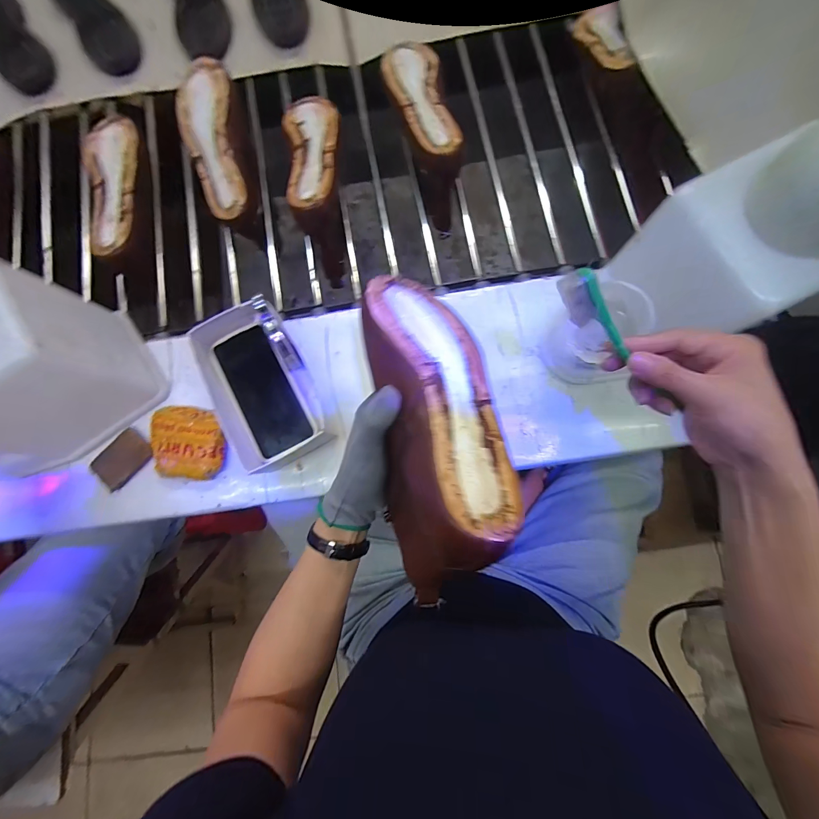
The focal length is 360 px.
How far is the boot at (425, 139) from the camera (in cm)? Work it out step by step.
Edges: (390, 49), (450, 231)
Actual size ≈ 28.8 cm
Size in pixels = √((450 - 390)² + (231 - 49)²) = 192 px
Distance from the camera = focal length × actual size / size in pixels = 360 × 28.8 / 192 = 54.0 cm
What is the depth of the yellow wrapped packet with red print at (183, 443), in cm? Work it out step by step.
Edges: (150, 443), (226, 443)
Actual size ≈ 9.4 cm
Size in pixels = 226 - 150 = 76 px
Distance from the camera = focal length × actual size / size in pixels = 360 × 9.4 / 76 = 44.5 cm
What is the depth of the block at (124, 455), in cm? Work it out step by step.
Edges: (99, 481), (145, 438)
Actual size ≈ 7.9 cm
Size in pixels = √((145 - 99)² + (481 - 438)²) = 63 px
Distance from the camera = focal length × actual size / size in pixels = 360 × 7.9 / 63 = 45.1 cm
